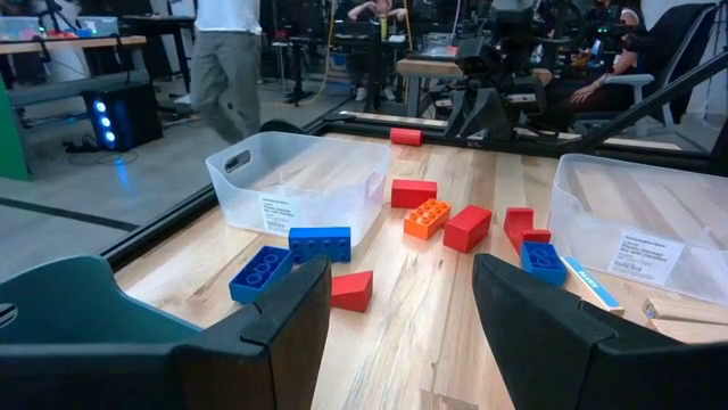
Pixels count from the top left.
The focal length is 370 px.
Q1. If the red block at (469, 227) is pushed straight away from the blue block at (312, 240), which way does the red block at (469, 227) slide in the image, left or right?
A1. right

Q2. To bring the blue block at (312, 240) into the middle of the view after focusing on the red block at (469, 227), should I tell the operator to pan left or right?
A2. left

